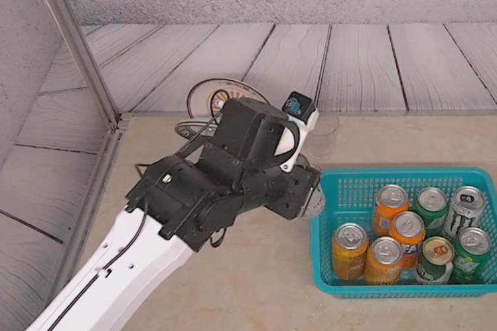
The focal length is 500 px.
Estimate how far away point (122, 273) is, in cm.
42.6
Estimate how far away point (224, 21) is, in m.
1.072
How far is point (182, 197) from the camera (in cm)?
45.1
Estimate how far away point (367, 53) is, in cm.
113.0
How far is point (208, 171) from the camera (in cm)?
51.0
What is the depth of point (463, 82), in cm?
119.7
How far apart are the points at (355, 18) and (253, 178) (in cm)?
63.0
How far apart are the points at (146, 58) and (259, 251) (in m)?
0.521
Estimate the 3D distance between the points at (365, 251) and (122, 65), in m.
0.715
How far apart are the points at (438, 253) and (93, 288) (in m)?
0.592
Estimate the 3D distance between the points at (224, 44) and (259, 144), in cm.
66.8
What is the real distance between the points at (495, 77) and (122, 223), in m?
0.975
